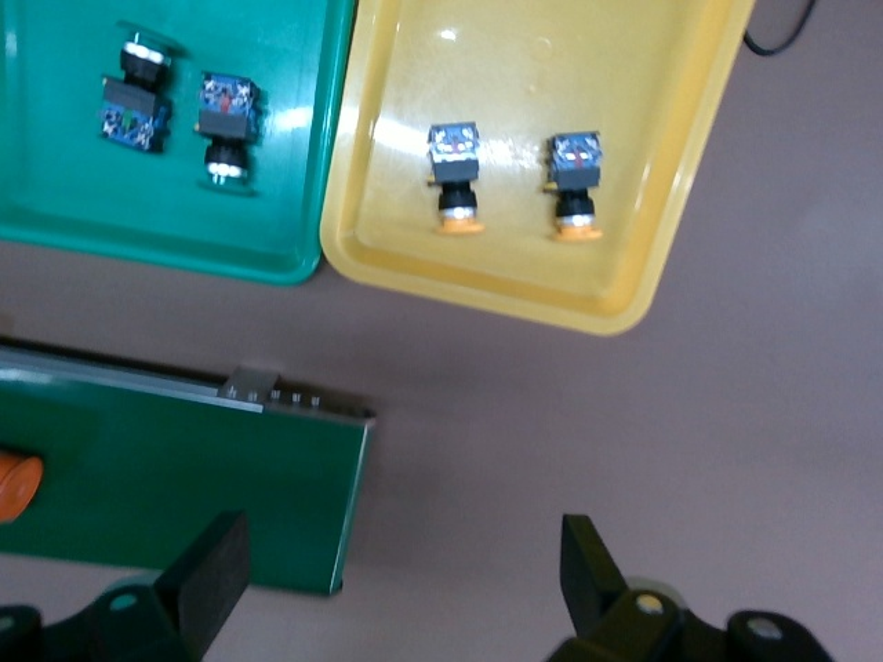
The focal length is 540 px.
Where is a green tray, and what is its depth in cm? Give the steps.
Position in the image: (148, 454)
Endpoints: (14, 450), (355, 496)
Apparent span = √((355 − 14)² + (496 − 450)²) = 344 px
True span ≈ 24.1 cm
Depth = focal length × true span / apparent span = 540 × 24.1 / 344 = 37.8 cm
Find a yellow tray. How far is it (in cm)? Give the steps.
Position in the image: (629, 69)
Endpoints: (342, 108), (695, 170)
Apparent span = √((695 − 342)² + (170 − 108)²) = 358 px
True span ≈ 26.5 cm
Depth = focal length × true span / apparent span = 540 × 26.5 / 358 = 40.0 cm
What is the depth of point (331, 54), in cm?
37.6
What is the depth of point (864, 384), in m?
0.494
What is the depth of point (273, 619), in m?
0.512
